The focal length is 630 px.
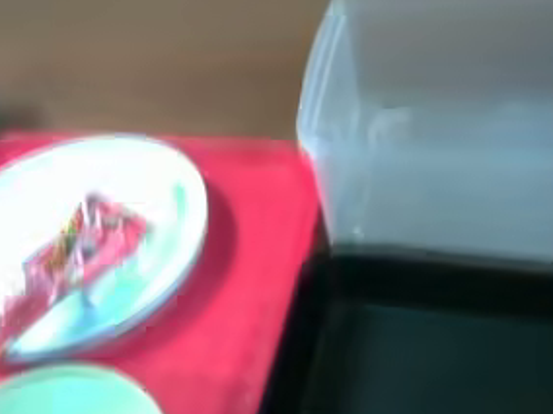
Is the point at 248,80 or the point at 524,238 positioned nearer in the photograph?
the point at 524,238

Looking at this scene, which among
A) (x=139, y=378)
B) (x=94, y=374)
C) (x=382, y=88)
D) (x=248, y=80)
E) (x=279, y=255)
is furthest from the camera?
(x=248, y=80)

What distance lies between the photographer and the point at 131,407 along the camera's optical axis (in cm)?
28.6

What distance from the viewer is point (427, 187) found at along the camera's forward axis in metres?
0.297

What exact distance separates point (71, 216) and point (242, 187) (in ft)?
0.376

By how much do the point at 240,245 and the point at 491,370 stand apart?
6.65 inches

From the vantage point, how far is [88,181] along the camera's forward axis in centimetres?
46.4

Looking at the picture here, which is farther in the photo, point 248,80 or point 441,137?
point 248,80

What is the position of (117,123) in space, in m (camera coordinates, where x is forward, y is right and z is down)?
(0.541, -0.135, -0.072)

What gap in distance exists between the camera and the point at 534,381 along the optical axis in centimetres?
29.5

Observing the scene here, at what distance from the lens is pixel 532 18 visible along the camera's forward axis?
1.266ft

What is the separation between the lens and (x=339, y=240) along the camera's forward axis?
0.351 m

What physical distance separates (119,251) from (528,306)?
23.3cm

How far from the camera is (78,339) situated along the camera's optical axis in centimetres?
35.0

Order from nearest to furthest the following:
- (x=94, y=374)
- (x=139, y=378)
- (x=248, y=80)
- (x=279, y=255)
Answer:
(x=94, y=374) → (x=139, y=378) → (x=279, y=255) → (x=248, y=80)

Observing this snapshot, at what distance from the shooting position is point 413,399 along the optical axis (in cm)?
30.2

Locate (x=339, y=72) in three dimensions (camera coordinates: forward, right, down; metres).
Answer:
(0.382, 0.039, -0.082)

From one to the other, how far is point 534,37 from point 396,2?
0.091 metres

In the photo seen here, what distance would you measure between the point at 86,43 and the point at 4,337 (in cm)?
37.6

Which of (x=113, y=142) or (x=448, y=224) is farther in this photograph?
(x=113, y=142)

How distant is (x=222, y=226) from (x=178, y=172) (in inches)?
2.10

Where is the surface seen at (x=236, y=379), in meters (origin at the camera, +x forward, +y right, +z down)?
(0.333, -0.020, 0.089)

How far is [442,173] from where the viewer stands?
0.948ft
